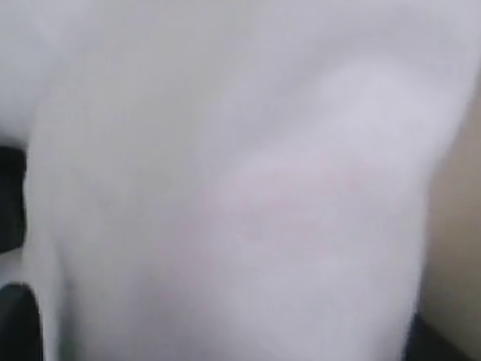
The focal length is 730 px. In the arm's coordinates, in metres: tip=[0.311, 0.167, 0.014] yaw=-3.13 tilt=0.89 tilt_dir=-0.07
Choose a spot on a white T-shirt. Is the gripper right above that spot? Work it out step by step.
White T-shirt: at (230, 112)
Where the gripper would land: (194, 334)
Error right in the picture ≈ 0.010 m
Error up in the picture ≈ 0.041 m
Picture right, in the arm's axes = (cos(yaw), sin(yaw)) = (cos(-3.13), sin(-3.13)) = (-1.000, -0.012)
Picture up, in the arm's axes = (-sin(yaw), cos(yaw)) = (0.012, -1.000)
Move = error right × picture right + error up × picture up = 0.010 × (-1.000, -0.012) + 0.041 × (0.012, -1.000) = (-0.010, -0.041) m
New position = tip + move = (0.311, 0.167) + (-0.010, -0.041) = (0.301, 0.126) m
Distance to move = √((-0.010)² + (-0.041)²) = 0.042 m
Lined up (within 0.02 m)? 0.042 ≥ 0.02, so no
